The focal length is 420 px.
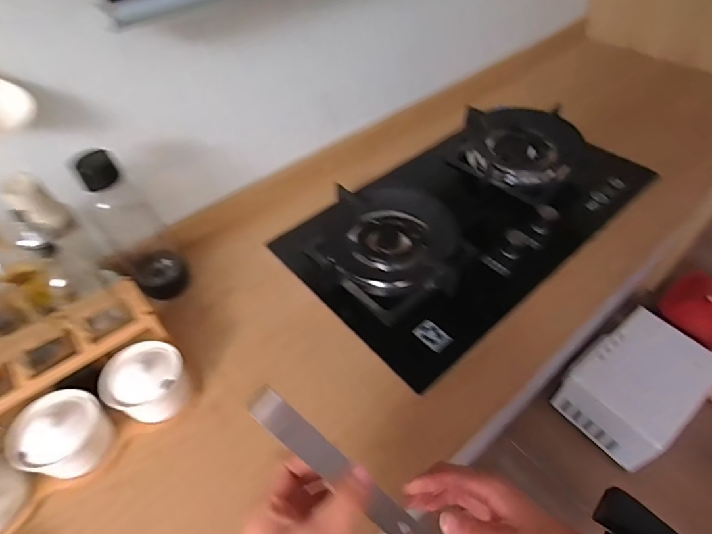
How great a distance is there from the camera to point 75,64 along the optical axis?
1.832 feet

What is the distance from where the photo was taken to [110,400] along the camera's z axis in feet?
1.748

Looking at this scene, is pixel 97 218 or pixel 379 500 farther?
pixel 97 218

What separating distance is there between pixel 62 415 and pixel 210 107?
52.5 cm

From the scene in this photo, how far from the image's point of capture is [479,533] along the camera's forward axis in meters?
0.315

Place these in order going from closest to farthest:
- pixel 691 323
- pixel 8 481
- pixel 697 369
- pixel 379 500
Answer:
pixel 379 500 < pixel 8 481 < pixel 697 369 < pixel 691 323

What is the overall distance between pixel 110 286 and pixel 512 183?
0.799 meters

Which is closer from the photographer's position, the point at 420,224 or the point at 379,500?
the point at 379,500

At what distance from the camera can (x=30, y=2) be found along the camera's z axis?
19.54 inches

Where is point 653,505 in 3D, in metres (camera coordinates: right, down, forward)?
(1.100, 0.881, 1.555)

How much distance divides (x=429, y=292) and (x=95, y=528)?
54.8cm

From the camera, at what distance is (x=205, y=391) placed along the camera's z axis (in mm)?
602

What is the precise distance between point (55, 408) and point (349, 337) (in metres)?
0.389

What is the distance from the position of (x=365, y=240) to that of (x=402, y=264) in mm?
83

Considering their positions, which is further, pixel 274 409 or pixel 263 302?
pixel 263 302

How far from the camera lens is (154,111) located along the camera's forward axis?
670 millimetres

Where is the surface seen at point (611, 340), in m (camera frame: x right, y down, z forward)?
(0.879, 0.252, 1.448)

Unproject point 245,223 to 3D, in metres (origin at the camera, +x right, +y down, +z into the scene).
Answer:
(-0.210, -0.082, 0.801)

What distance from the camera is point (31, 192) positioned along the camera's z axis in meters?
0.516

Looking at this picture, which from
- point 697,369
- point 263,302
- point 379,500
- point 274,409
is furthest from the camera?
point 697,369

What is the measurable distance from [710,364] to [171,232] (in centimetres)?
171.4

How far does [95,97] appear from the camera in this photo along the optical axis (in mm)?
593

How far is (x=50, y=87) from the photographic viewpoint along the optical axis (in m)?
0.551
